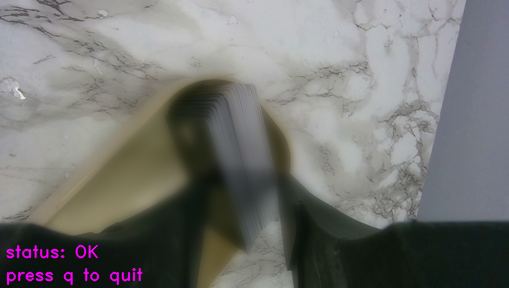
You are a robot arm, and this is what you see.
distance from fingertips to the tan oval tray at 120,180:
3.2 inches
